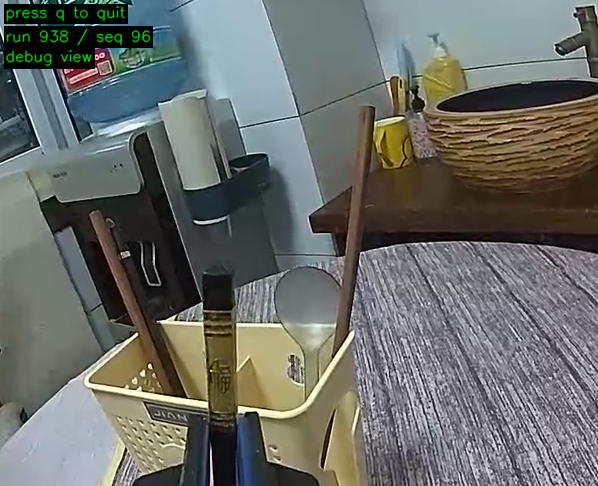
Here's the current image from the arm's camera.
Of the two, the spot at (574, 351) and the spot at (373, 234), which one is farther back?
the spot at (373, 234)
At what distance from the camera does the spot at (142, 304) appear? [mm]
roughly 311mm
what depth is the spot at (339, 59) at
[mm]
roughly 1103mm
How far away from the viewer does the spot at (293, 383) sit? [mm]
roughly 285mm
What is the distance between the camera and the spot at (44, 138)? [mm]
roughly 1084mm
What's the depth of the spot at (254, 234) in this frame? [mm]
roughly 1115mm
